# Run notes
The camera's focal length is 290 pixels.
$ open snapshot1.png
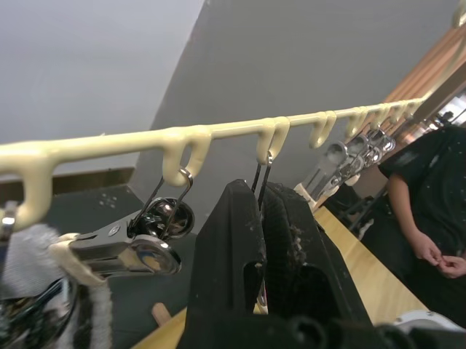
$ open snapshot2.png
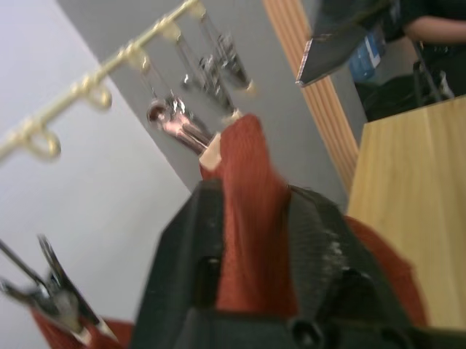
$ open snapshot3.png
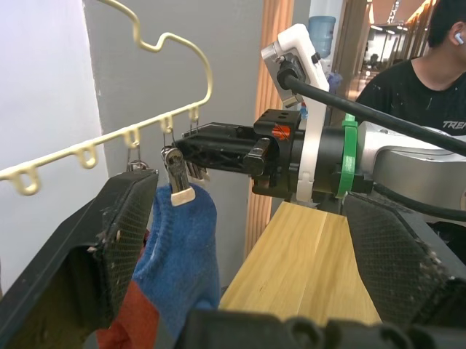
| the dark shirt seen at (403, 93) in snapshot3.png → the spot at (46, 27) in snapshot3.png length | 37 inches |
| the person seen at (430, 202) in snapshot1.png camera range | 39 inches |
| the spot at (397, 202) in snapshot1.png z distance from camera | 41 inches |
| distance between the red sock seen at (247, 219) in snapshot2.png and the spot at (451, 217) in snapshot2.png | 12 inches |
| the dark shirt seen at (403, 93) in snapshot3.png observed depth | 35 inches |
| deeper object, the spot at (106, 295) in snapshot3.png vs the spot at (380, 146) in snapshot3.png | The spot at (380, 146) in snapshot3.png |
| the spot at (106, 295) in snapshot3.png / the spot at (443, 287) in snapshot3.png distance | 3 inches |
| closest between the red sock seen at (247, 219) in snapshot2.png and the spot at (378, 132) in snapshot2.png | The red sock seen at (247, 219) in snapshot2.png |
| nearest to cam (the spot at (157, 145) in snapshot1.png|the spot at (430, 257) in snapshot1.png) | The spot at (157, 145) in snapshot1.png |
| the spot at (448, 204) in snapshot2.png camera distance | 12 inches |
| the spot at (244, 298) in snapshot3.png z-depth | 16 inches |
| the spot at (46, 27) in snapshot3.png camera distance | 17 inches |
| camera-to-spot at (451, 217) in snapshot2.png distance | 12 inches |
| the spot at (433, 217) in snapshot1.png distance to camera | 38 inches |
